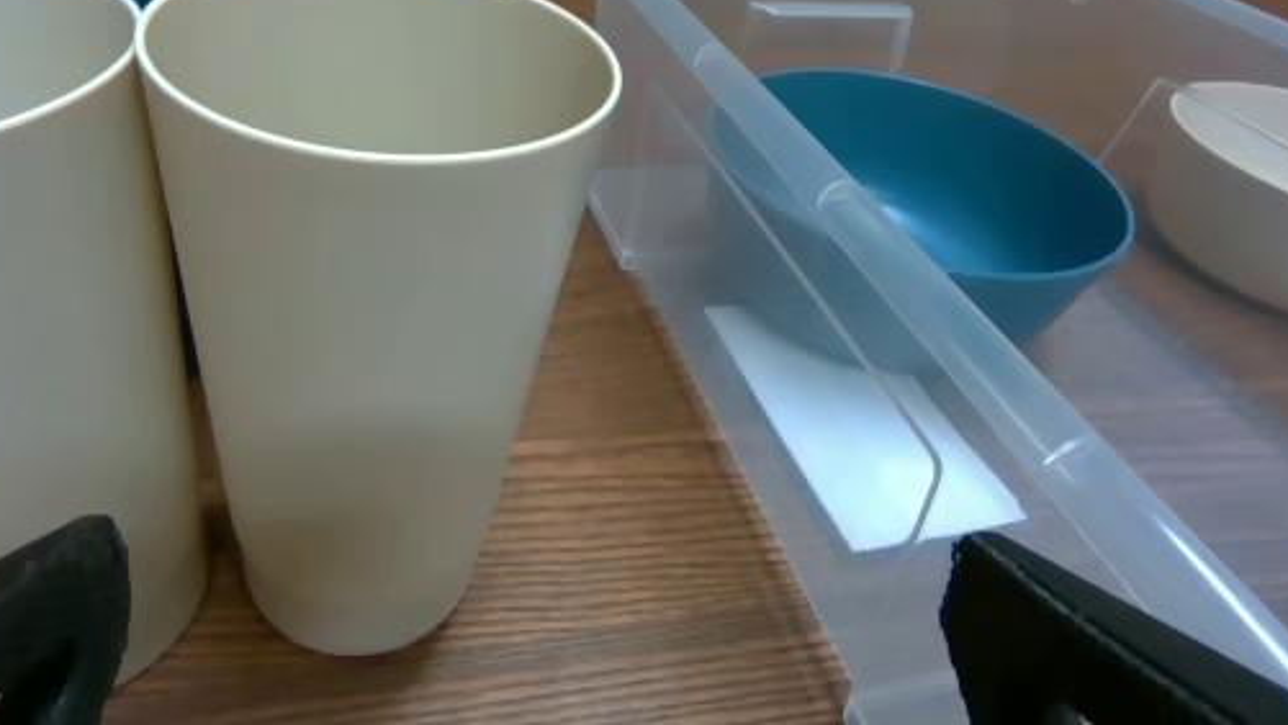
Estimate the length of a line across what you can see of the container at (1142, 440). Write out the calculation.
Real span ≈ 26.3 cm
Opposite edges: (661, 316), (1284, 316)
Span in the image = 1284 − 661 = 623 px
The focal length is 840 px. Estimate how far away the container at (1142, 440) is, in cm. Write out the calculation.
Depth = focal length × real span ÷ span in the image = 840 × 26.3 ÷ 623 = 35.5 cm
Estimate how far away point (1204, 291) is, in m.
0.372
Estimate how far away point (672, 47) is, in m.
0.270
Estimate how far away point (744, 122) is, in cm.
23.0
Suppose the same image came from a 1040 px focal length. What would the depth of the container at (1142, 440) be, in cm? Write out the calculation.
Depth = focal length × real span ÷ span in the image = 1040 × 26.3 ÷ 623 = 43.9 cm
